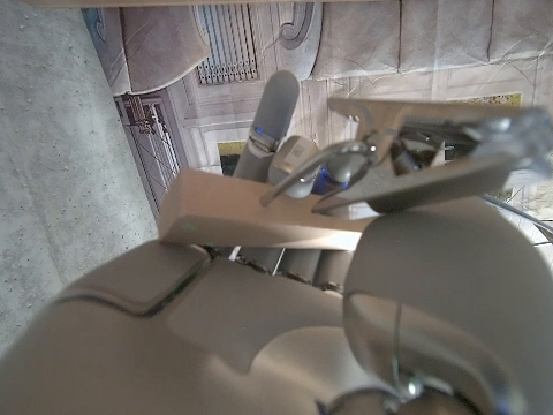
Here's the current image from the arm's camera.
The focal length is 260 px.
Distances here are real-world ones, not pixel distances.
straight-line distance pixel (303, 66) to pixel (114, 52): 39.7 cm
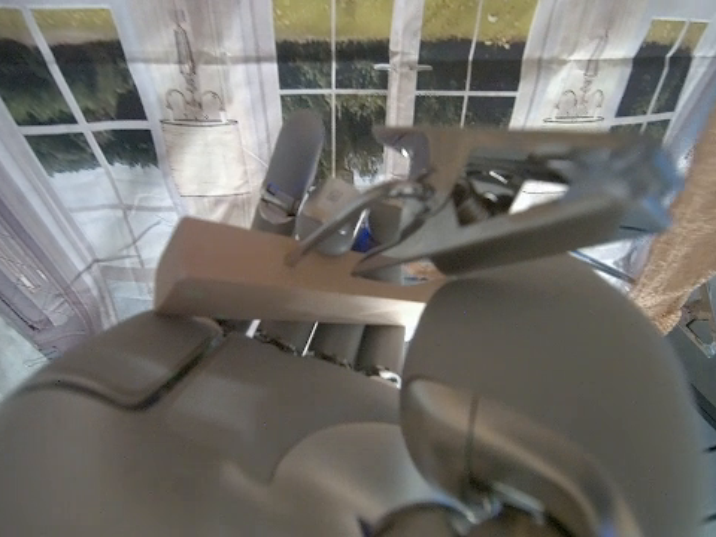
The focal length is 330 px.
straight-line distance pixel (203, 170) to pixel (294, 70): 19.5 cm
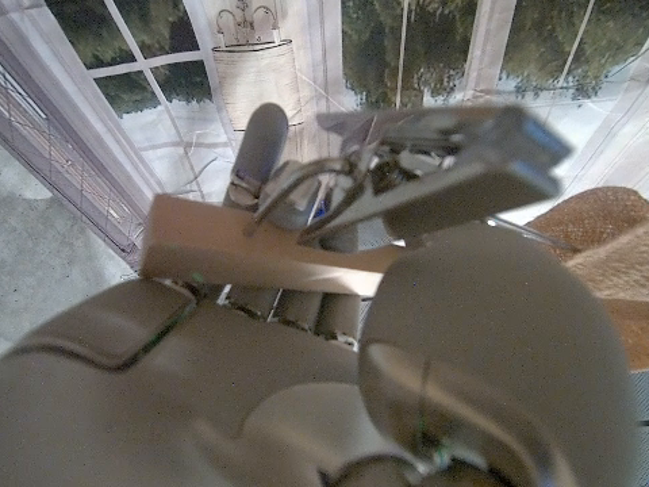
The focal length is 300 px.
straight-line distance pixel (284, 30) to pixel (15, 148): 47.4 cm
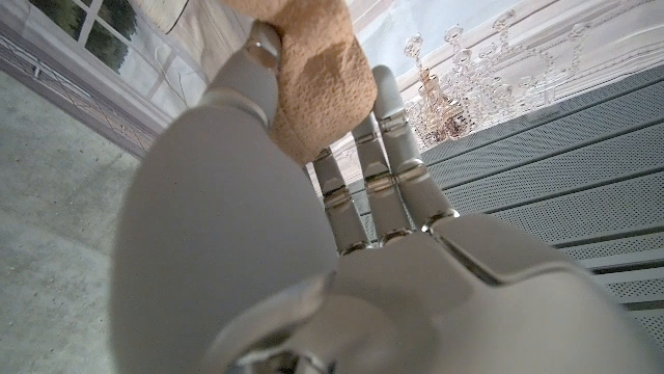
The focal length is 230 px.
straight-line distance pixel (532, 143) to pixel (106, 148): 168.2 cm
